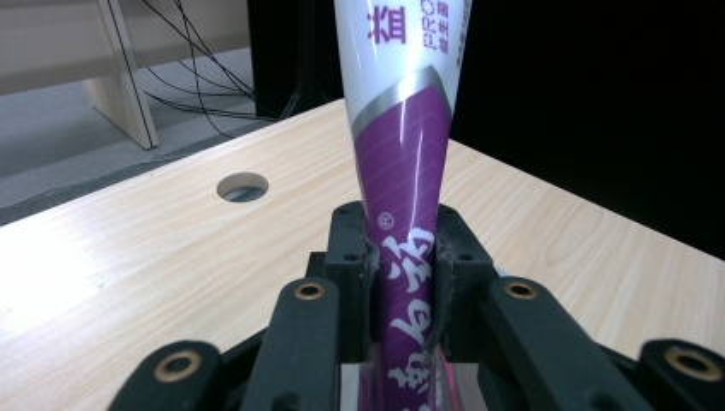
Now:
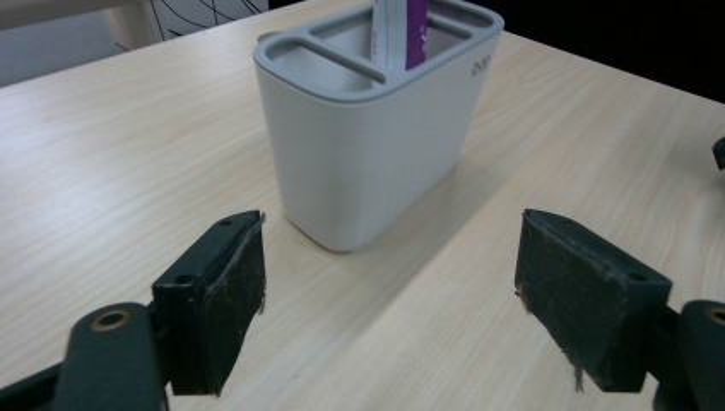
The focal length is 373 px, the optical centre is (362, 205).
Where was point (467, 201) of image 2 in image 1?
out of view
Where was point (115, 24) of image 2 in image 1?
[93, 91]
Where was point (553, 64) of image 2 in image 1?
[584, 224]
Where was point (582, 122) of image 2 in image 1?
[645, 341]
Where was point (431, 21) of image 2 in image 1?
hidden
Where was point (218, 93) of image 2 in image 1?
[146, 299]
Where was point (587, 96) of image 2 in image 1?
[638, 286]
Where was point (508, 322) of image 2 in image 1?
out of view
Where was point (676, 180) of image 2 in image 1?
out of view
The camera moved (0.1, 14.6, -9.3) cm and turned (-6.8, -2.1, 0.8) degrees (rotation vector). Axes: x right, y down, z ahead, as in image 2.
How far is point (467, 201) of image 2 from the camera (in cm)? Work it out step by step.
In image 1: out of view, so can't triangulate
Depth by eye ~ 27.6 cm
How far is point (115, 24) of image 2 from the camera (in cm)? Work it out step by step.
In image 1: (93, 91)
Lens distortion: small
With the camera's turn undone = (93, 91) rotated by (6.8, 2.1, -0.8) degrees = (100, 48)
Disparity in y = 48 - 24 = 24 px
Pixels from centre = 48 - 205 = -157 px
Depth = (focal length * move down - pixels from centre * move ahead) / disparity = (373 * 14.6 - (-157) * (-9.3)) / 24 = (5445.8 - 1460.1) / 24 = 3985.7 / 24 = 166.1 cm
